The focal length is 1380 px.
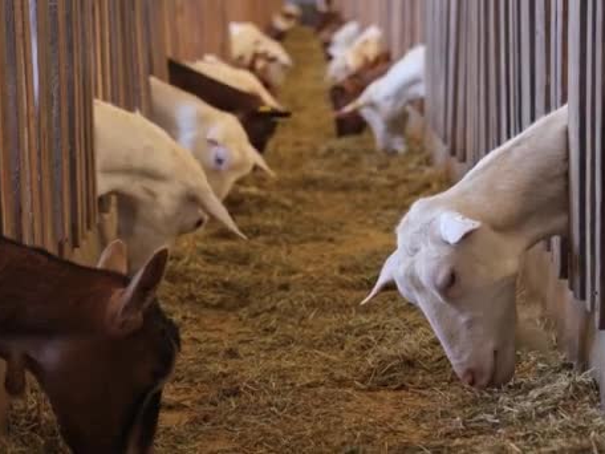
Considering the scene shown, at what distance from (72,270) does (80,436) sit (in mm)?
511

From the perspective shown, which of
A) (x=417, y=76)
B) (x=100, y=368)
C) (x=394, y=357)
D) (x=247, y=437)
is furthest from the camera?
(x=417, y=76)

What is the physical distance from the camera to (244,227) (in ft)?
29.2

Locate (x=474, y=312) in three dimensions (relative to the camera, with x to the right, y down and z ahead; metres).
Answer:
(0.61, 0.30, 4.93)

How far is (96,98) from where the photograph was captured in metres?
7.33

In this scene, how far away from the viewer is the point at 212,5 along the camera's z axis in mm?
14523

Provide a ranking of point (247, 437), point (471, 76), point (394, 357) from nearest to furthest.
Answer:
point (247, 437) < point (394, 357) < point (471, 76)

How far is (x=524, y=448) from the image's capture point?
4531mm

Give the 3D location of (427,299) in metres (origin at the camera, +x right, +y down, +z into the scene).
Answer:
(0.45, 0.26, 4.97)

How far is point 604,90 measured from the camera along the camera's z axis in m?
4.63

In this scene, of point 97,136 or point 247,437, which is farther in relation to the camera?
point 97,136

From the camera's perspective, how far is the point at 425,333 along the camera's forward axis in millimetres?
6059

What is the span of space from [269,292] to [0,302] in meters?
3.09

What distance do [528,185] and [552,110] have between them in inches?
24.7

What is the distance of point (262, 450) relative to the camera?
15.5ft

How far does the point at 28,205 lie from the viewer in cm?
537

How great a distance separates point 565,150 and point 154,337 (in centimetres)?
195

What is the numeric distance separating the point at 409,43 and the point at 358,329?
8083 mm

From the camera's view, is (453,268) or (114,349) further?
(453,268)

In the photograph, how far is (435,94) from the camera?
10.7 meters

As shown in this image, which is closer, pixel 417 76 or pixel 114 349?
pixel 114 349

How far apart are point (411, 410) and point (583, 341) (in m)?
0.69

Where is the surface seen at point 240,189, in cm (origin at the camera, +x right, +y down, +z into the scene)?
(-45, -28, 1016)
